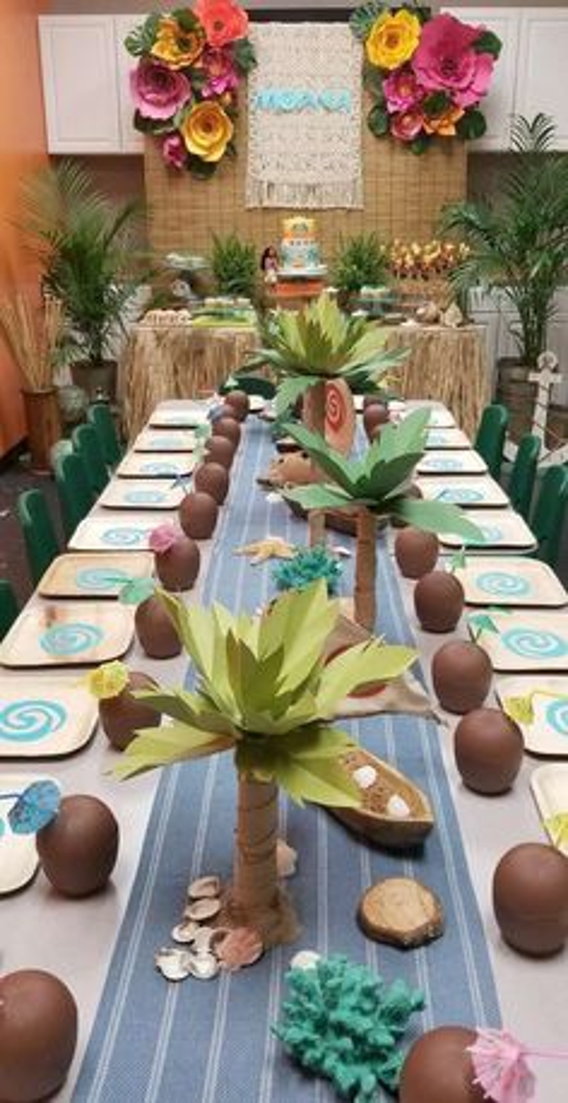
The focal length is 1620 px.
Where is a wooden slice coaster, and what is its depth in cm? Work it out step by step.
Position in the image: (400, 913)
Edge pixels: (359, 906), (444, 921)
Size in pixels = sqrt((444 - 359)^2 + (921 - 906)^2) = 86 px
Physical size ≈ 10.4 cm
Distance from the camera = focal length * physical size / size in pixels = 1620 * 10.4 / 86 = 195.9 cm
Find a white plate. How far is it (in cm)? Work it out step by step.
Position in the image: (497, 533)
Edge pixels: (441, 535), (530, 531)
Size in pixels = sqrt((530 - 441)^2 + (535 - 531)^2) = 89 px
Physical size ≈ 18.3 cm
Distance from the camera = focal length * physical size / size in pixels = 1620 * 18.3 / 89 = 333.1 cm
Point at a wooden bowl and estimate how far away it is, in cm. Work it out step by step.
Position in the image: (379, 805)
Edge pixels: (345, 755), (417, 844)
Size in pixels = sqrt((417 - 345)^2 + (844 - 755)^2) = 114 px
Physical size ≈ 14.9 cm
Distance from the camera = focal length * physical size / size in pixels = 1620 * 14.9 / 114 = 211.7 cm
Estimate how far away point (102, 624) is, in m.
2.77
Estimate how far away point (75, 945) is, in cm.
193.9
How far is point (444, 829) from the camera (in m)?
2.15
